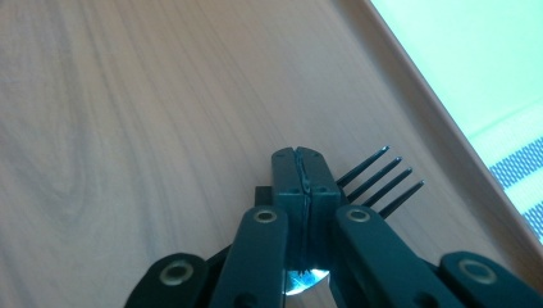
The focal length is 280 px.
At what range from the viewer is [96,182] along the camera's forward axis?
0.363 ft

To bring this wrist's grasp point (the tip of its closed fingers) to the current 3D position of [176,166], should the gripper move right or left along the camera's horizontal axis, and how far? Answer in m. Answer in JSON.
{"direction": "left", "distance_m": 0.048}

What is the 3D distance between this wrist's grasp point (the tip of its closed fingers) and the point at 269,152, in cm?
1.3

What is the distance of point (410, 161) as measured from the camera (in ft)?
0.394

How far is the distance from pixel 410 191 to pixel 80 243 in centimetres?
13.3

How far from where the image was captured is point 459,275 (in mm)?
54

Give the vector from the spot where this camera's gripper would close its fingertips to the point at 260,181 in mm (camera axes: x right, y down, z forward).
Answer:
(-13, 5, 3)

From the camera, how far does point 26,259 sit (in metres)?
0.102

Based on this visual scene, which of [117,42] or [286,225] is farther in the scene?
[117,42]

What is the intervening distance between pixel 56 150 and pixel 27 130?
0.051ft

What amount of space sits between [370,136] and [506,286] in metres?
0.078

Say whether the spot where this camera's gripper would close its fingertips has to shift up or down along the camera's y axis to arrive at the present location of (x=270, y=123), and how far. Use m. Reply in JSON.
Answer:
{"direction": "up", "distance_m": 0.020}

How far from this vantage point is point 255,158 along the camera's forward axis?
117mm

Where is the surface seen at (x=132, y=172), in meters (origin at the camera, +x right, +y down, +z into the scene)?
(-0.056, 0.008, 0.113)

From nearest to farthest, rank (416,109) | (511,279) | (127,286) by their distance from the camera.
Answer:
(511,279)
(127,286)
(416,109)

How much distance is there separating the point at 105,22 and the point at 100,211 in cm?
8.7

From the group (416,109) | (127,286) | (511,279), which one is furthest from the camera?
(416,109)

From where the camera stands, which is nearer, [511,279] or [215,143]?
[511,279]

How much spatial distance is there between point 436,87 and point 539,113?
51 millimetres

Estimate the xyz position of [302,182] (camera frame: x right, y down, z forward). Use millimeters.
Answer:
(9, 8, 80)

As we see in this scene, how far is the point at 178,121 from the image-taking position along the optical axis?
11.9 cm

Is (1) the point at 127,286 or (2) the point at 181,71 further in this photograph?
(2) the point at 181,71

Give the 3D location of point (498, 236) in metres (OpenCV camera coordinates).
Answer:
(0.093, 0.034, 0.113)

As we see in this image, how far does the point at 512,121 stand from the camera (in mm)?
131

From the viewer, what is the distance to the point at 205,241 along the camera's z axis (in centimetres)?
10.8

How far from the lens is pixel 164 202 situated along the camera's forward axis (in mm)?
111

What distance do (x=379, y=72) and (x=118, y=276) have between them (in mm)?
139
